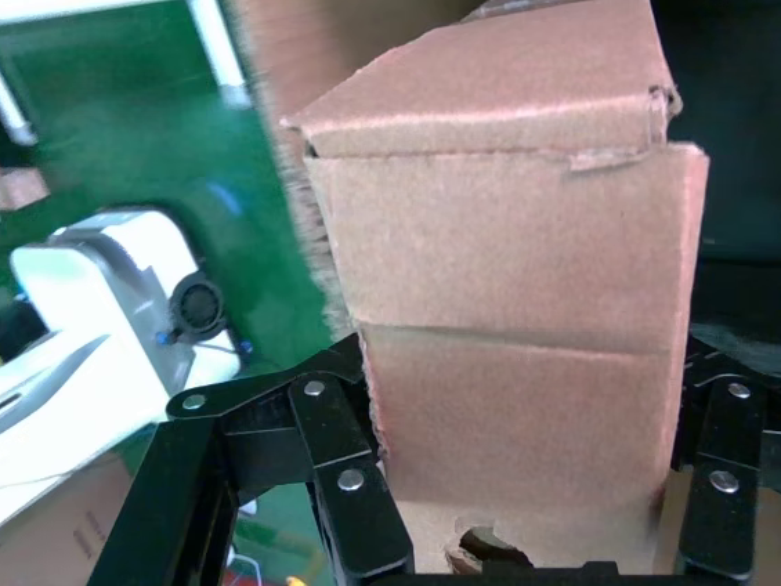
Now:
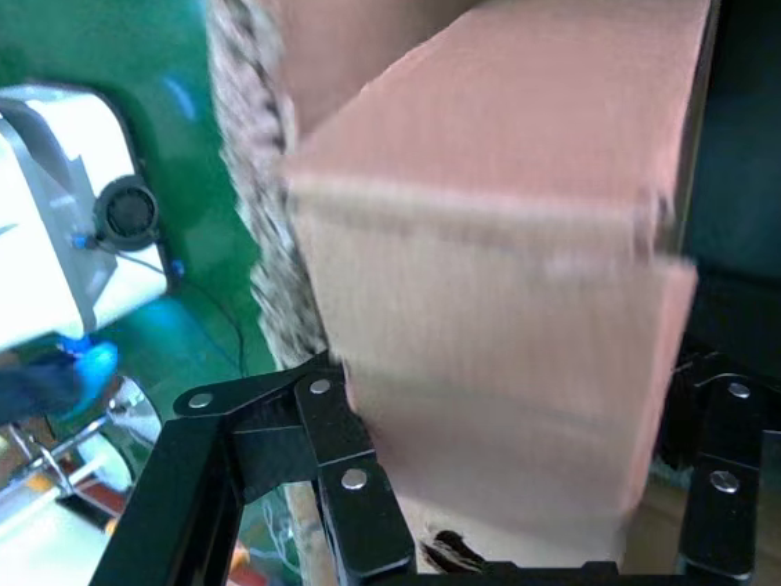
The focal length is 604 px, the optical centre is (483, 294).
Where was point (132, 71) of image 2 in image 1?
[182, 183]
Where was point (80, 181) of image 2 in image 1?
[154, 287]
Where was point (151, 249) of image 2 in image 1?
[221, 334]
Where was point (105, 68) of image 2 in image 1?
[159, 186]
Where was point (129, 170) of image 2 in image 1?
[193, 269]
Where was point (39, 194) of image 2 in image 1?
[125, 304]
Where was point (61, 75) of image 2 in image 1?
[125, 200]
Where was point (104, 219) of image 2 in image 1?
[179, 315]
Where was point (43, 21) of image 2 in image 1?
[103, 157]
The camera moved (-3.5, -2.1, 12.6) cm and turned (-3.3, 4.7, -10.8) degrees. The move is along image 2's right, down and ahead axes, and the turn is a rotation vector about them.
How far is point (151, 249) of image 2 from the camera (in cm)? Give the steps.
Match in image 1: (221, 334)
Lens distortion: small
With the camera's turn undone = (221, 334) rotated by (3.3, -4.7, 10.8) degrees = (160, 244)
Parallax in x = 160 - 151 = 9 px, too small to triangulate
Estimated depth ≈ 173.3 cm
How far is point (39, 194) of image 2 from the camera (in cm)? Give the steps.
Match in image 1: (125, 304)
Lens distortion: small
With the camera's turn undone = (125, 304) rotated by (3.3, -4.7, 10.8) degrees = (61, 193)
Parallax in x = 61 - 39 = 22 px
Pixels from centre = 61 - 483 = -422 px
Depth = (focal length × move right - pixels from centre × move ahead) / parallax = (604 × (-3.5) - (-422) × 12.6) / 22 = (-2114 - (-5317.2)) / 22 = 3203.2 / 22 = 145.6 cm
